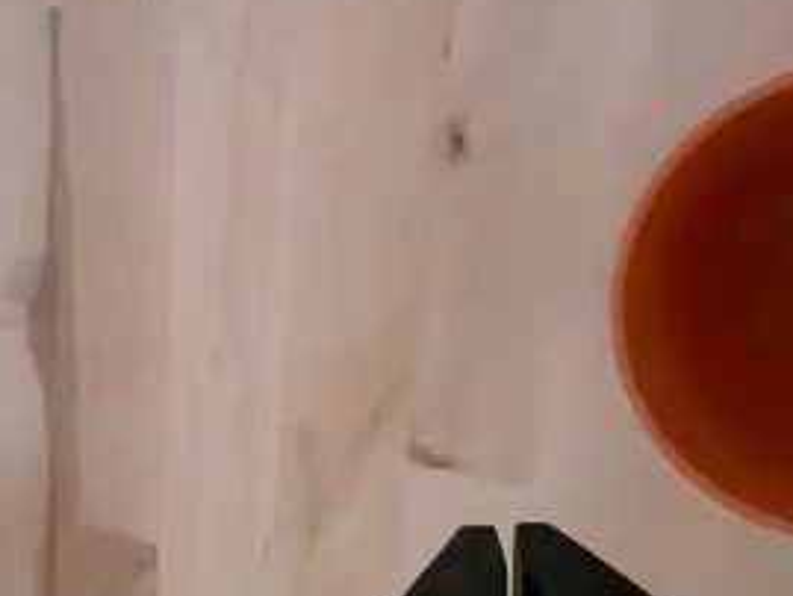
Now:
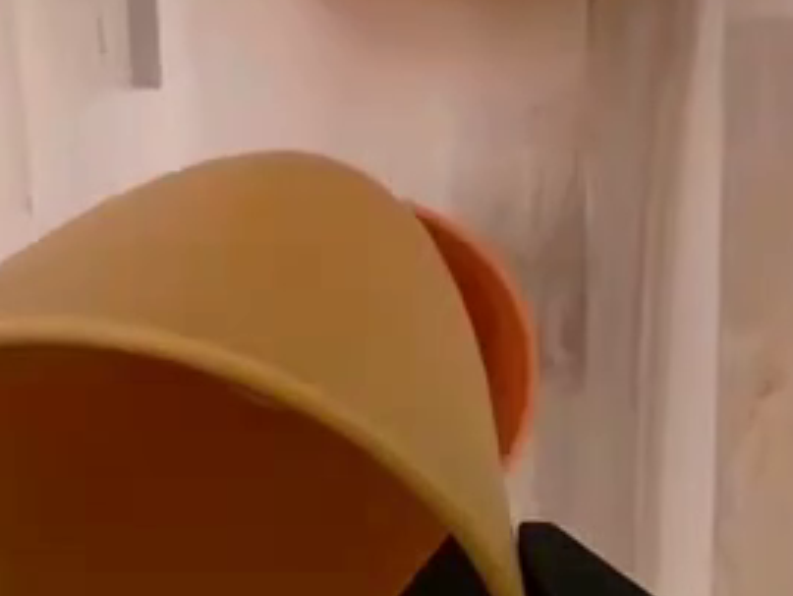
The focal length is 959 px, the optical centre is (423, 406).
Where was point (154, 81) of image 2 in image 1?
out of view
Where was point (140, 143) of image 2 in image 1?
out of view
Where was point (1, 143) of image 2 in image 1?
out of view
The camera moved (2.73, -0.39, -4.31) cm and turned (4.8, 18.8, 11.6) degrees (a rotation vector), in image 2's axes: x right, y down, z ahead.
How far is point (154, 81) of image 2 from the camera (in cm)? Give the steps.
In image 1: out of view, so can't triangulate
Depth by eye ≈ 29.9 cm
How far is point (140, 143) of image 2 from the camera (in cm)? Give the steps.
In image 1: out of view, so can't triangulate
Depth by eye ≈ 30.2 cm
